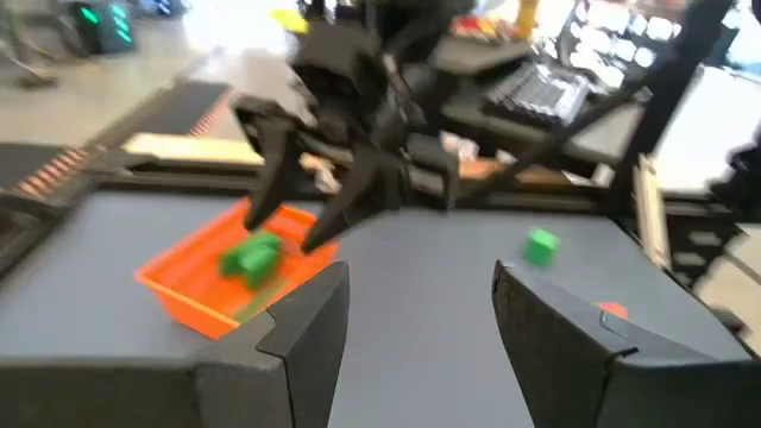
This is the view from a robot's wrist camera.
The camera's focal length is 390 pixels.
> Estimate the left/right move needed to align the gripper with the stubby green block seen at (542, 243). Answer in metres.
right 0.178 metres
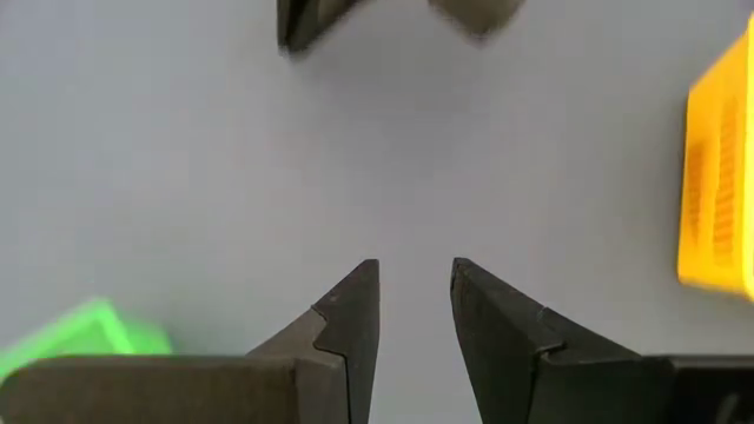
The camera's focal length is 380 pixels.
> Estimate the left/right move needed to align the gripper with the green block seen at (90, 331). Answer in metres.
left 0.147 metres
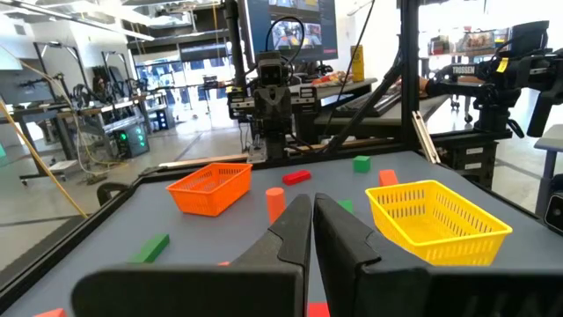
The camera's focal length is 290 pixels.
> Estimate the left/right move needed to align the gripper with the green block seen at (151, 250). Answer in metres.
left 0.209 metres
